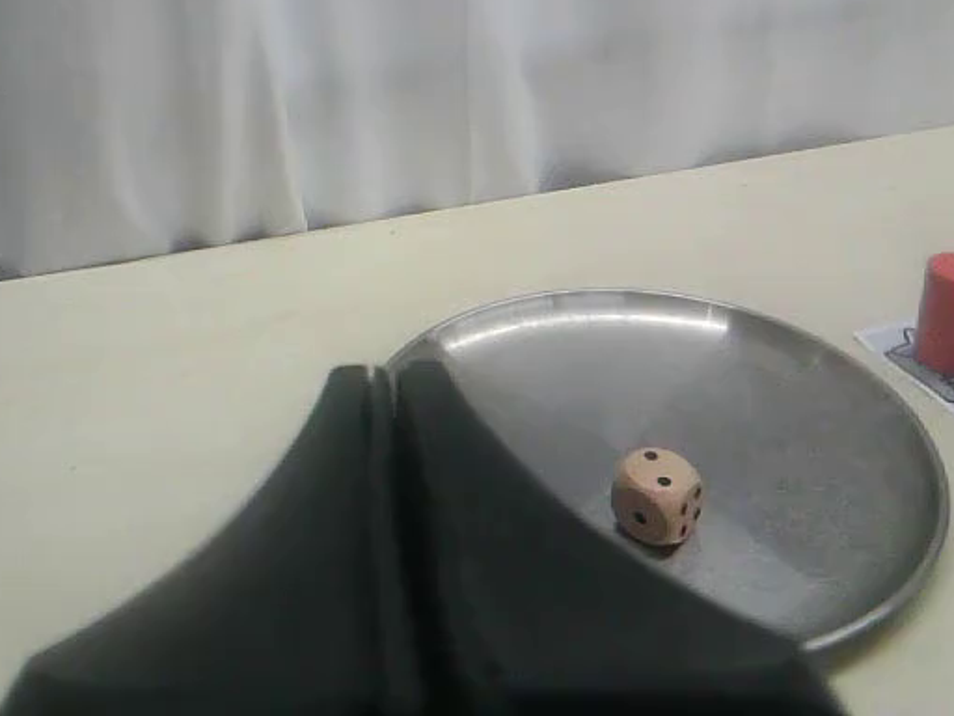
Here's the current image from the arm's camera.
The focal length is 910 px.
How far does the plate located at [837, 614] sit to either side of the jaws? 0.162 m to the right
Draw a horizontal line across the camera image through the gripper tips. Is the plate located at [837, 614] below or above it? below
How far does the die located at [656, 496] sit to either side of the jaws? 0.106 m to the right
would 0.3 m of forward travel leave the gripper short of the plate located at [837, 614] no
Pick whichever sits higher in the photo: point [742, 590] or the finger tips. the finger tips
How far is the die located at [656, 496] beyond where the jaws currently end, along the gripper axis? 0.206 m
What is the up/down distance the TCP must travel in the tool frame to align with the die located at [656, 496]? 0.158 m down
